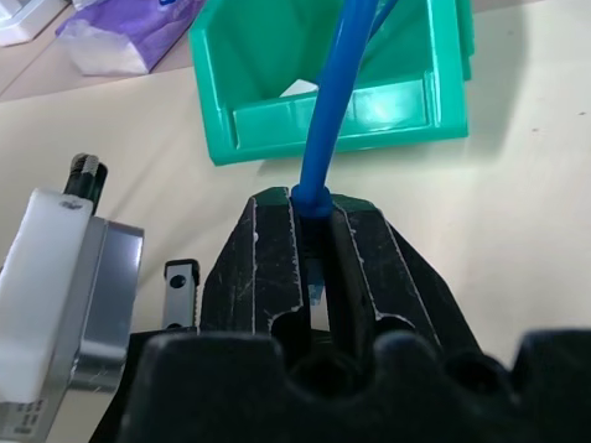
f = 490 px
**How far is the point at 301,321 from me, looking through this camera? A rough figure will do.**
Approximately 7 centimetres.

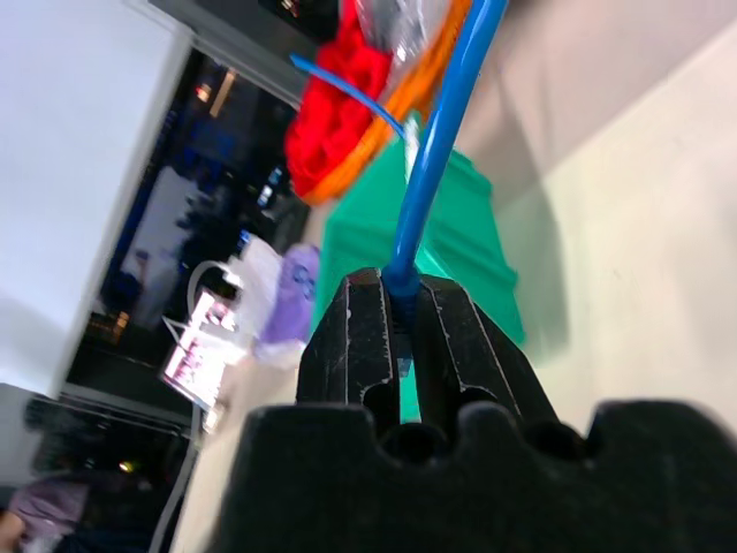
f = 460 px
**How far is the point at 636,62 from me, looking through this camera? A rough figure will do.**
Approximately 24 centimetres.

